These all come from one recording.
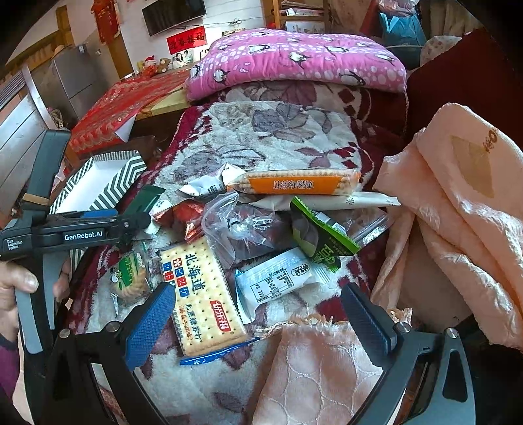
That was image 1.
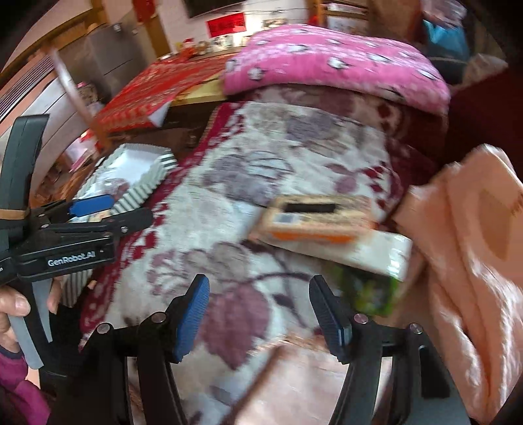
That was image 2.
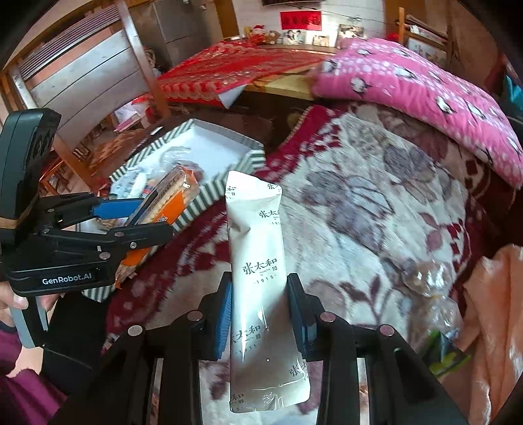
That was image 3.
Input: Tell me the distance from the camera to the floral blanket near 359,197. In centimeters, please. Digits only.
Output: 25.3
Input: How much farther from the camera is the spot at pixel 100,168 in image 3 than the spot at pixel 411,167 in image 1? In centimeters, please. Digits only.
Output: 25.4
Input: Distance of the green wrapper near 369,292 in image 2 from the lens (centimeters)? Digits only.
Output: 15.0
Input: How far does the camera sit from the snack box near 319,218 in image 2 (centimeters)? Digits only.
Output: 18.0
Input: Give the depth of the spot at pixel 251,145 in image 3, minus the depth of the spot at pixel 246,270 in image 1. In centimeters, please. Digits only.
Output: 11.1
